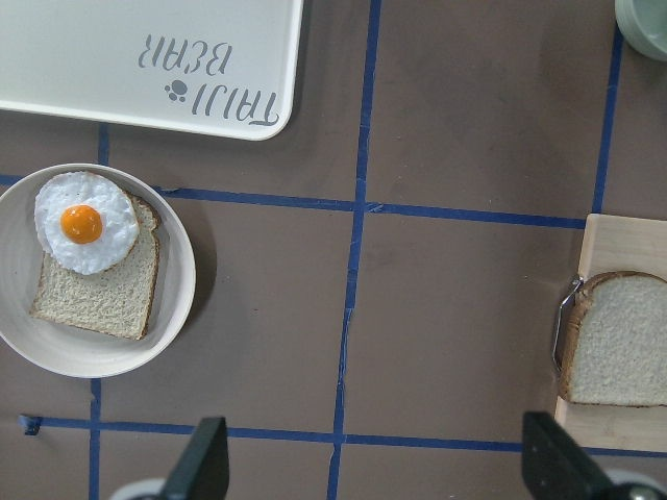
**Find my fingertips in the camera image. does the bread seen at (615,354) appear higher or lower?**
higher

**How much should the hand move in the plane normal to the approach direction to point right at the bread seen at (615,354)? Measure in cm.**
right: 26.1 centimetres and down: 7.3 centimetres

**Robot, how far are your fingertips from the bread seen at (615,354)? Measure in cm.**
40.8 centimetres

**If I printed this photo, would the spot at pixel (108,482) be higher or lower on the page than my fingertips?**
lower

